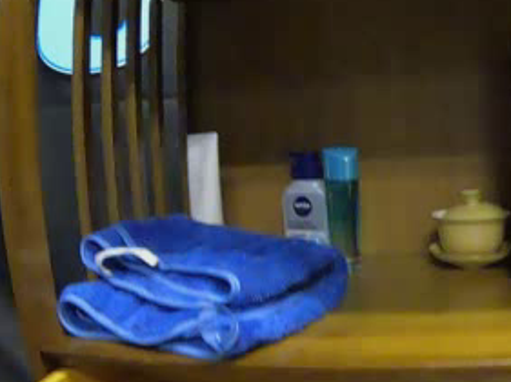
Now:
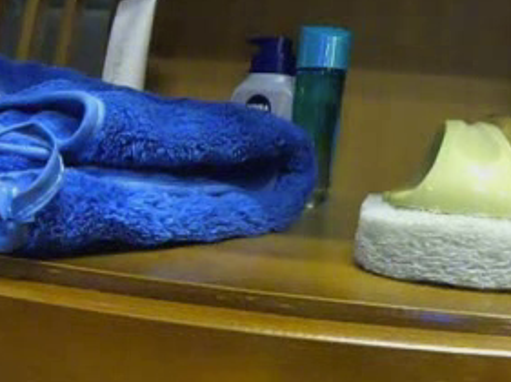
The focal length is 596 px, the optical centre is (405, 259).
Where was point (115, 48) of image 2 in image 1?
[195, 177]
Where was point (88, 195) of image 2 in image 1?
[245, 326]
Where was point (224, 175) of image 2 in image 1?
[297, 289]
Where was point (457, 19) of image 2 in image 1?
[431, 112]
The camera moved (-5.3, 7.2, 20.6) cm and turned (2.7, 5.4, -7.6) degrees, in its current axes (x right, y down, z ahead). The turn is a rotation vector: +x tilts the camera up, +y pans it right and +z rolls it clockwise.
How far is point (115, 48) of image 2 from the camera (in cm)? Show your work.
Same point in image 1: (195, 177)
Lens distortion: too large to triangulate
Depth by eye ≈ 37.5 cm
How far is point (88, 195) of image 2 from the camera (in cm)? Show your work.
Same point in image 1: (245, 326)
Lens distortion: too large to triangulate
Depth by eye ≈ 15.9 cm
